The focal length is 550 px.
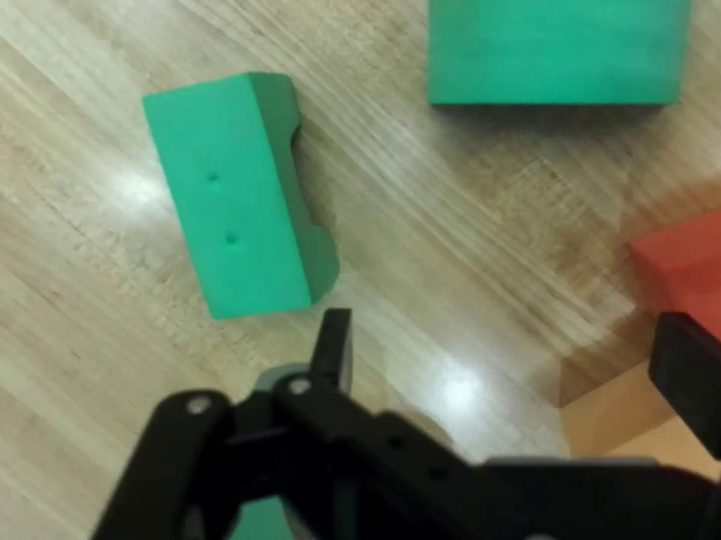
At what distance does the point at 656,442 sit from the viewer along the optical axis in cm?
17.0

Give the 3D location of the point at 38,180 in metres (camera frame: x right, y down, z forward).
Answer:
(-0.127, -0.036, 0.230)

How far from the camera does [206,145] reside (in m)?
0.175

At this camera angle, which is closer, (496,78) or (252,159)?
(496,78)

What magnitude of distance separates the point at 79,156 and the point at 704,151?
0.229 metres

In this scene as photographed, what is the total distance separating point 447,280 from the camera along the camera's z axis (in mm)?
209

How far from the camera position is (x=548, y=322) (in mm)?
206

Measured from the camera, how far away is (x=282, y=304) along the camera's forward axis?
0.605ft

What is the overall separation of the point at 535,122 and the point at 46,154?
18.7cm

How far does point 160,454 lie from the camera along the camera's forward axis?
0.310ft

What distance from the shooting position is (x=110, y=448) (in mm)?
265

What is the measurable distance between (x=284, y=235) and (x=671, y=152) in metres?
0.132

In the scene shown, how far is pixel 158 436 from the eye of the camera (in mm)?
99

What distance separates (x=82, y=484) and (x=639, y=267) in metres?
0.267

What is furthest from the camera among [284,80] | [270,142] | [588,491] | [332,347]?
[284,80]

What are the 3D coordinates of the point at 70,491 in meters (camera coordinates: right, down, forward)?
(-0.139, 0.107, 0.278)

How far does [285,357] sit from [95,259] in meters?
0.087

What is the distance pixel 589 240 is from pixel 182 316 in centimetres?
16.5

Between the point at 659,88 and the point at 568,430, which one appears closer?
the point at 659,88

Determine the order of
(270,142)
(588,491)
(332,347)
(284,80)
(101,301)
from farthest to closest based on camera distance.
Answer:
1. (101,301)
2. (284,80)
3. (270,142)
4. (332,347)
5. (588,491)

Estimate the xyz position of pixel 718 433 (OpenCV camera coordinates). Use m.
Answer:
(0.083, 0.038, 0.123)

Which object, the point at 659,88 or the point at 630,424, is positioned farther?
the point at 630,424

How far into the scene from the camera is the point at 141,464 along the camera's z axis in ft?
0.304
